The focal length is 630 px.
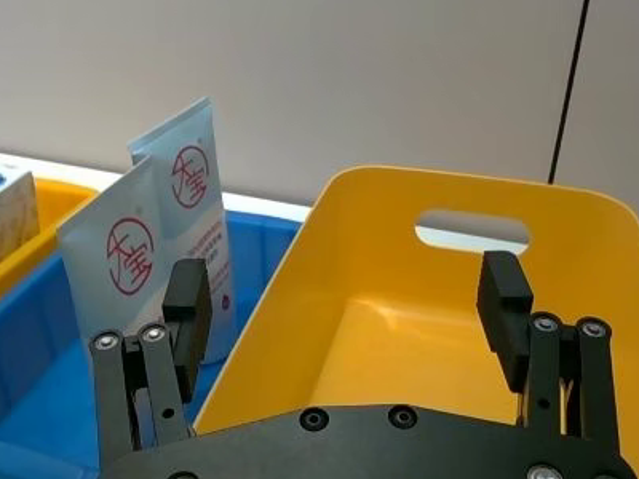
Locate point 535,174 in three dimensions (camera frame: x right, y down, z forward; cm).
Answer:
(17.1, -5.1, 49.3)

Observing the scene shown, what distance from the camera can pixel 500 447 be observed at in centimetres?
11.3

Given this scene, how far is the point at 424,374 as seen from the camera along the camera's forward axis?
410mm

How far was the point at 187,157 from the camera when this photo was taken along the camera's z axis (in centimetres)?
35.8

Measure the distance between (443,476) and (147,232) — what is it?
264 mm

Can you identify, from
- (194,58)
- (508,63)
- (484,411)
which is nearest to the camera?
(484,411)

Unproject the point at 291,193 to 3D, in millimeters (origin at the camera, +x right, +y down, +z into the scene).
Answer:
(-27, -44, 606)

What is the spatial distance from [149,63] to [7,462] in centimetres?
38.2

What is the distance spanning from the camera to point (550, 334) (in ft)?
0.50

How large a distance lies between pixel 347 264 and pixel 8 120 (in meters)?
0.46

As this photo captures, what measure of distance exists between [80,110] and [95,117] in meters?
0.02

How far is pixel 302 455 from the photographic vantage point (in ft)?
0.37

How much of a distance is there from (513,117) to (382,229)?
14.6cm

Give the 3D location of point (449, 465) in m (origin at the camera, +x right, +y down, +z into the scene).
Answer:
(0.023, 0.039, 0.111)

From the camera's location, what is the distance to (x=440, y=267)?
0.43 m

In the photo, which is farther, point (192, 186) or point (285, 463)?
point (192, 186)

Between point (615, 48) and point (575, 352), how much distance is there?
1.128ft

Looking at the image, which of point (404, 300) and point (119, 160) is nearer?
point (404, 300)

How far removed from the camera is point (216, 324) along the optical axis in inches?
16.94

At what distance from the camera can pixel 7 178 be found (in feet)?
1.51

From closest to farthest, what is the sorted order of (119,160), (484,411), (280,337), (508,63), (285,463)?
1. (285,463)
2. (280,337)
3. (484,411)
4. (508,63)
5. (119,160)

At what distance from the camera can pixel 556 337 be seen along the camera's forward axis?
15.2cm
